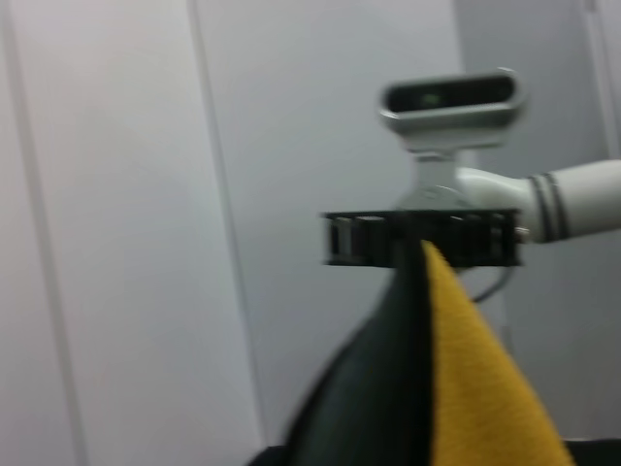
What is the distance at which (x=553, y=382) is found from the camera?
0.856 meters

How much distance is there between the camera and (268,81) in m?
0.891

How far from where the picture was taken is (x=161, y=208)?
73.6cm

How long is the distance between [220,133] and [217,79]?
8.1cm

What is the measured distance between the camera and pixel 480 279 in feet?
2.767

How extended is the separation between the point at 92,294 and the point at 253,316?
34.3 cm

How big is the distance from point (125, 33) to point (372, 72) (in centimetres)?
34.3

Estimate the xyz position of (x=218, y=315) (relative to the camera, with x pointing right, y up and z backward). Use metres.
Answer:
(-0.119, -0.110, -0.824)

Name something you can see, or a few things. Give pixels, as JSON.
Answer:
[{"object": "towel", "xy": [474, 379]}]

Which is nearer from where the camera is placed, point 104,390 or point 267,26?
point 104,390

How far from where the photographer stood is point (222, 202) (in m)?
0.876

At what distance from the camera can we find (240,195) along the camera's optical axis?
0.911m

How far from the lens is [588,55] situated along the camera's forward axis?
0.855 meters

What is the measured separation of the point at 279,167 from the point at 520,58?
38.0cm

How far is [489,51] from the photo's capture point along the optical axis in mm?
848

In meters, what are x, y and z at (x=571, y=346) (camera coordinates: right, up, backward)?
(0.386, -0.159, -0.859)

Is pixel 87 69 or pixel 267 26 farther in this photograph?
pixel 267 26
